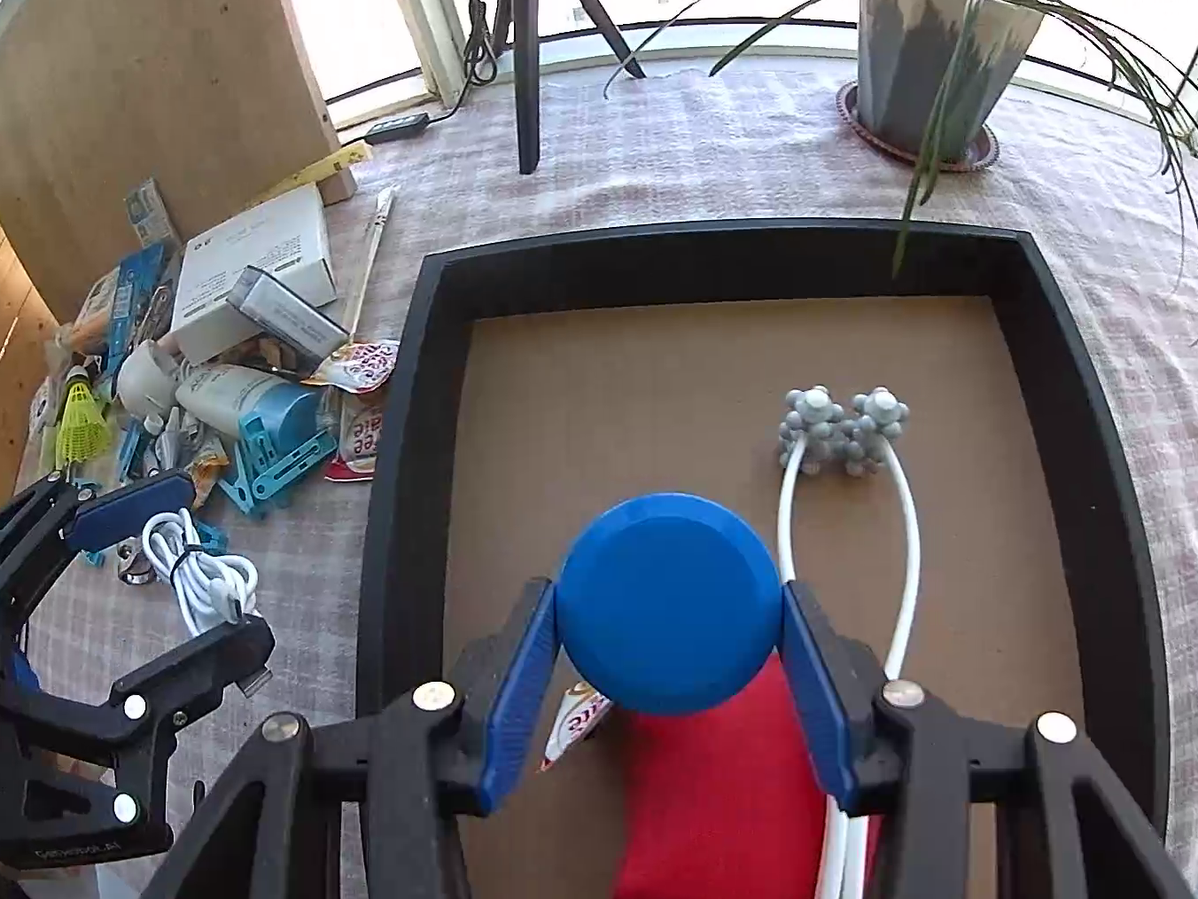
| the blue round disc located at column 667, row 592 grasp width | 4.5 cm |
| est. distance the white box located at column 278, row 236 to the tripod located at column 525, row 80 | 19.6 cm |
| estimated depth of the tripod located at column 525, row 80 | 29.0 cm |
